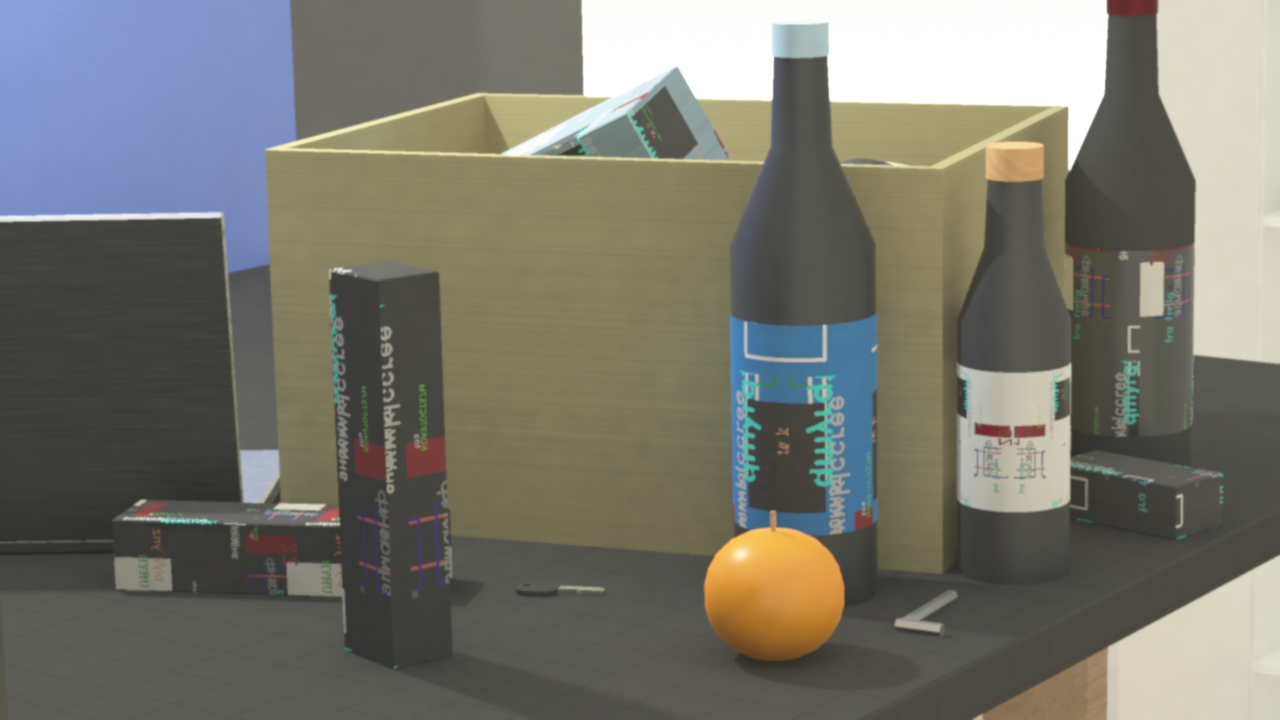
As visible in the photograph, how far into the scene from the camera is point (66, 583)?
161.4 cm

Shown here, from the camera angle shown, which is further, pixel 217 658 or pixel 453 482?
pixel 453 482

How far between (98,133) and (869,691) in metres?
1.267

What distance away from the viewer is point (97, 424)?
164.9 cm

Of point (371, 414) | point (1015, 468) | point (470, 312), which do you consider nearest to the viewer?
point (371, 414)

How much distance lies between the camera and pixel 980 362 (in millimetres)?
1555

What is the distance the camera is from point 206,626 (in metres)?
1.526

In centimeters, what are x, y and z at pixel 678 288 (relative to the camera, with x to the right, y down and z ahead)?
(2.1, -3.9, 161.9)

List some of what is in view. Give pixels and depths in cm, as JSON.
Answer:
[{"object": "box", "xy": [1144, 495], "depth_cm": 166.3}, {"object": "bottle", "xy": [1131, 259], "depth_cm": 171.1}]

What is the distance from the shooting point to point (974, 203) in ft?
5.316

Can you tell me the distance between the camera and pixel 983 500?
5.146 feet

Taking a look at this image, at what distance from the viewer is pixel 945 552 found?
159.9 centimetres

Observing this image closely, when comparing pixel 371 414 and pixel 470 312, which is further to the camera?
pixel 470 312

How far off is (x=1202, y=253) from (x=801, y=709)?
1.909 metres

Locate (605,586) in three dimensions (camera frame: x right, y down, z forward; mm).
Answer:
(-19, 121, 1585)

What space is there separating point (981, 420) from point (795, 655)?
19.9 cm

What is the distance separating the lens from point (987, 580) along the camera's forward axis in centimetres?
157.6

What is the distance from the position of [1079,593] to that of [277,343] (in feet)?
1.602
